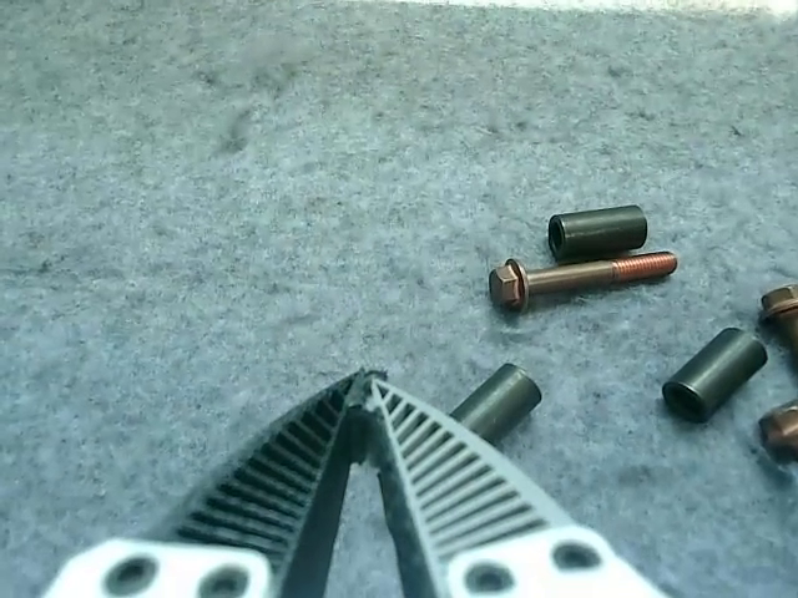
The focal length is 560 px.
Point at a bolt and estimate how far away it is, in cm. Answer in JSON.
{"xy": [580, 275], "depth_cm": 21.6}
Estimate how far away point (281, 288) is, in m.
0.224
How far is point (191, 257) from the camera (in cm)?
23.0
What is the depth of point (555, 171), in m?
0.252
